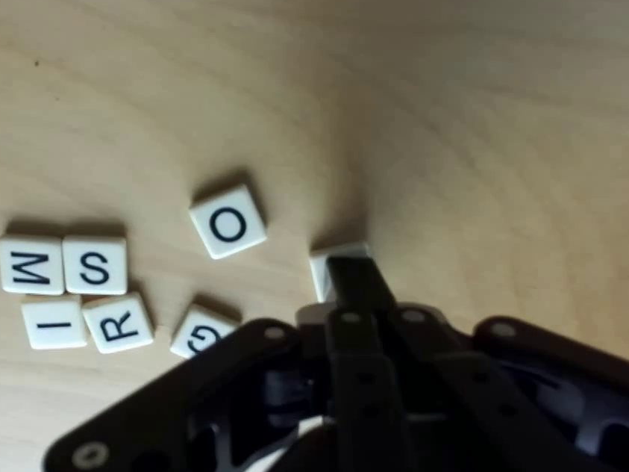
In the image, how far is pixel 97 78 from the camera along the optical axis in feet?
0.469

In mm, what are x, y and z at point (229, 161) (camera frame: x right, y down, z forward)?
(-25, -22, 158)

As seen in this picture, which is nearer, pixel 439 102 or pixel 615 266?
pixel 439 102

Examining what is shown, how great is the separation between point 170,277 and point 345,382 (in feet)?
0.299

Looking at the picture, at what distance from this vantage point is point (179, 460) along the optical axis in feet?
0.279

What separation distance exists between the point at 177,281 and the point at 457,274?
0.091m

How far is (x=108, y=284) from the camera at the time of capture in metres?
0.166

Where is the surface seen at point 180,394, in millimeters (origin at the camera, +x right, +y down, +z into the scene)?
(-24, 29, 98)

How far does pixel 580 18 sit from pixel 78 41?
0.134 meters

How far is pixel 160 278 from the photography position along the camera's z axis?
172mm

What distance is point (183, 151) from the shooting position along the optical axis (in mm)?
155

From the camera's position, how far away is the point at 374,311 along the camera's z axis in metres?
0.137

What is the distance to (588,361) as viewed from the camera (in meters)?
0.116

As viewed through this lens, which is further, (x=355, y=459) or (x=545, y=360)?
(x=545, y=360)

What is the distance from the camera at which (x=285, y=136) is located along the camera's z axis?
0.514 ft

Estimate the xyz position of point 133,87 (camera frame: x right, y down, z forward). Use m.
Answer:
(-0.050, -0.041, 0.145)

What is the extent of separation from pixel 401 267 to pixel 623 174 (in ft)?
0.233

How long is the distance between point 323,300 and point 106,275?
0.070 meters

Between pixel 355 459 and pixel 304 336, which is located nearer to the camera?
pixel 355 459

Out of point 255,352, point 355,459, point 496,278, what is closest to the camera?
point 355,459

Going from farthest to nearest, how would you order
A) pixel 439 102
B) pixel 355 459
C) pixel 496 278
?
1. pixel 496 278
2. pixel 439 102
3. pixel 355 459

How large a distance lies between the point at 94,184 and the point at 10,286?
0.043 m

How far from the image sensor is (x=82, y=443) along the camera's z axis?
8.5 centimetres
